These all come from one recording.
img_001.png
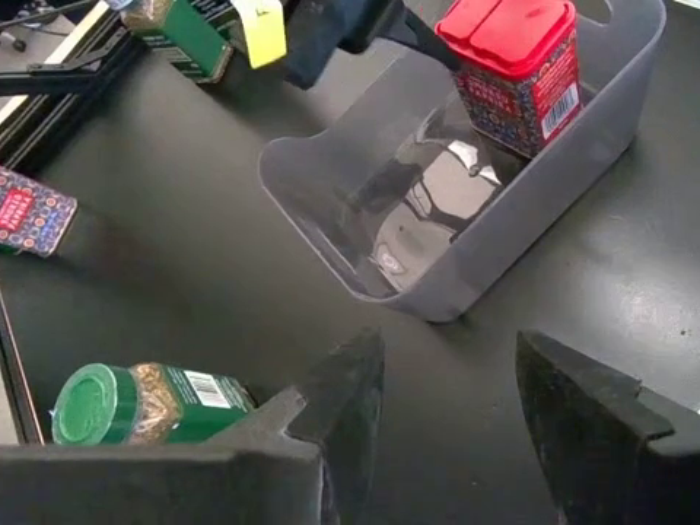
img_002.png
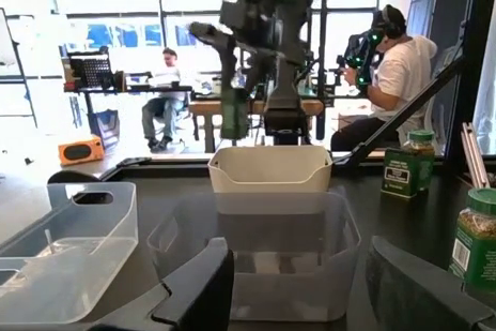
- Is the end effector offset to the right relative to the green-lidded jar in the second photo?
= no
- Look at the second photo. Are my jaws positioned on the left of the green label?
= yes
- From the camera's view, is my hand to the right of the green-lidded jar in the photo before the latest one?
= yes
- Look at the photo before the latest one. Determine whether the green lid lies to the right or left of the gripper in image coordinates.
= left
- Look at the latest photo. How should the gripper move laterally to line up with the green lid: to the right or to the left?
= right
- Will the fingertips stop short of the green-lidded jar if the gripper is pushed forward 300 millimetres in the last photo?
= no
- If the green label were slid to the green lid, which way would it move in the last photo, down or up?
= up
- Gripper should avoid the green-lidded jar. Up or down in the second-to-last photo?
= up
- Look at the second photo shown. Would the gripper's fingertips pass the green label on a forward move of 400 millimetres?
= yes
